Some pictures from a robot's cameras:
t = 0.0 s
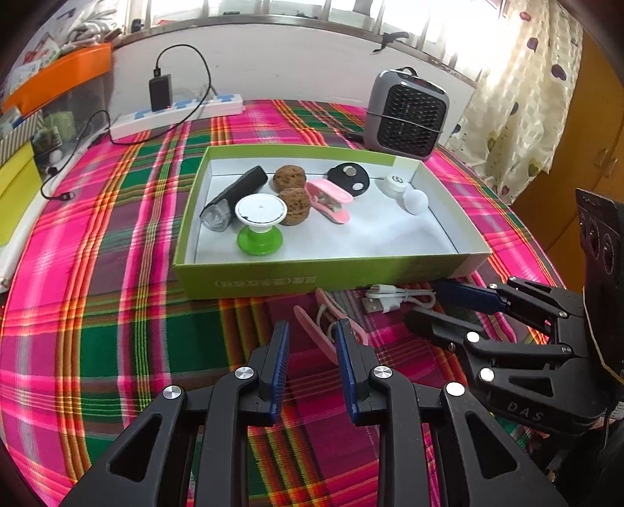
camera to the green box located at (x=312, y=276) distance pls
14.1 cm
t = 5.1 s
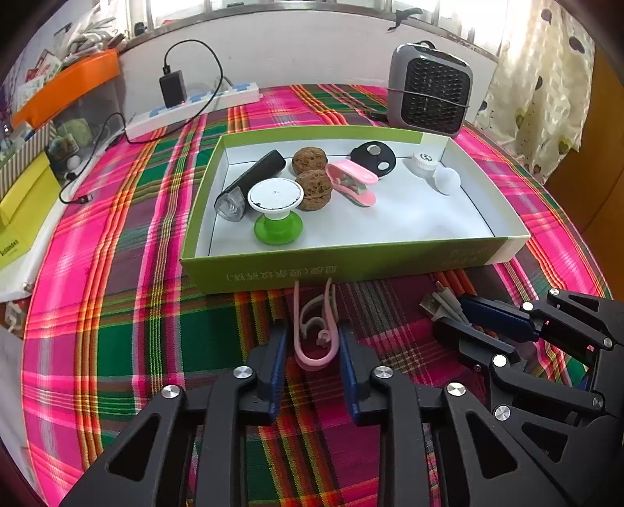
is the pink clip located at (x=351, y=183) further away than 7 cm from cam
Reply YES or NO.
YES
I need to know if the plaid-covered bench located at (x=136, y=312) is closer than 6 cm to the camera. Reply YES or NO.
NO
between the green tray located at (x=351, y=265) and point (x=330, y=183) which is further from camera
Point (x=330, y=183)
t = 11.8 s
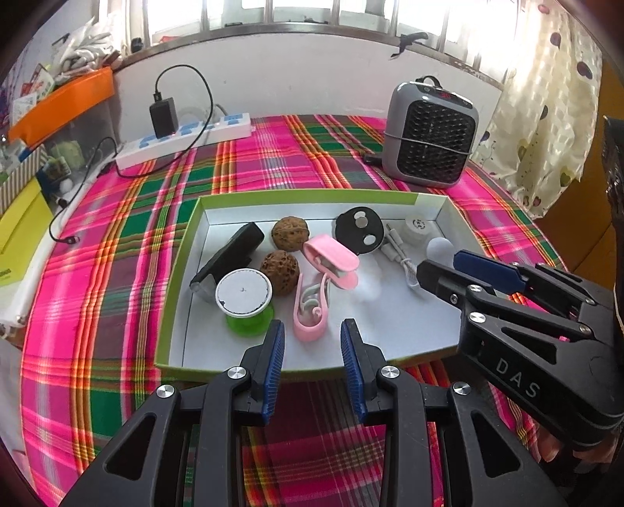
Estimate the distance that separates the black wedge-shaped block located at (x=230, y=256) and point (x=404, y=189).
22.2 cm
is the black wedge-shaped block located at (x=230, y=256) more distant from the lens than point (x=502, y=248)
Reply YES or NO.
NO
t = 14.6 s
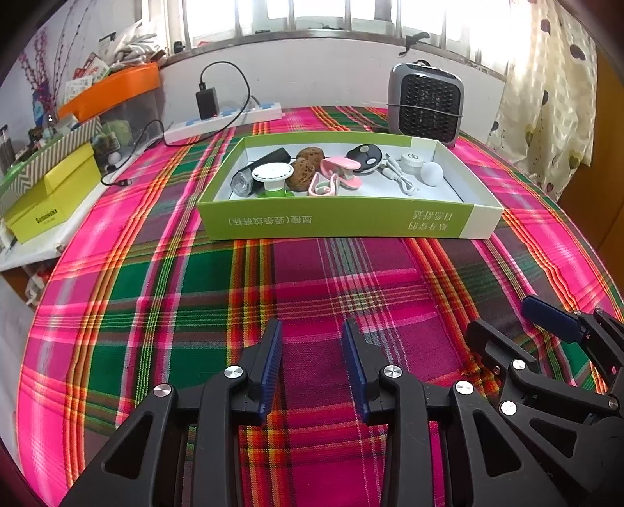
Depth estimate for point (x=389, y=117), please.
30.0 cm
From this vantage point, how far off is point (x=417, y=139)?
24.2 cm
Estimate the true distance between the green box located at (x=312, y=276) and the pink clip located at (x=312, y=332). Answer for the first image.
3.3 cm
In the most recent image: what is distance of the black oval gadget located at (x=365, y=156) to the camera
23.0 cm
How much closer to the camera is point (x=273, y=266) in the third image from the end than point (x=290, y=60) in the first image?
28.7 cm
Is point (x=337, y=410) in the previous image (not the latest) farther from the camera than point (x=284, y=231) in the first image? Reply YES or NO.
NO
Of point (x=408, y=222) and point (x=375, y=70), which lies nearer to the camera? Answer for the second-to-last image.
Point (x=408, y=222)
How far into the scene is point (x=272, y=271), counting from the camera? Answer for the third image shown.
15.3 cm
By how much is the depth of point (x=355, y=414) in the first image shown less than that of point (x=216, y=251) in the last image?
10.8 cm
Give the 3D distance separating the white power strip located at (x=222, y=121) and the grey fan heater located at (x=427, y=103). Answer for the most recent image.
37.3 cm
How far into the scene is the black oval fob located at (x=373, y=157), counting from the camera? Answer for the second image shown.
19.2 cm
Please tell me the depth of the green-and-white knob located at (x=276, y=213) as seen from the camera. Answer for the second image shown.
13.2 cm
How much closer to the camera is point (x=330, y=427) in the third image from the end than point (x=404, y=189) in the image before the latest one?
17.3 cm
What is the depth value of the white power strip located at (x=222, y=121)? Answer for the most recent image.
39.3 cm
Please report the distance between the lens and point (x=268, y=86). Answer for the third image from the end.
44.1 cm
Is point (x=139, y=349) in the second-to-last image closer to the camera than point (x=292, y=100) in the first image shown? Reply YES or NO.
YES
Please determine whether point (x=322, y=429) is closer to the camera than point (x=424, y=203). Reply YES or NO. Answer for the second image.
YES
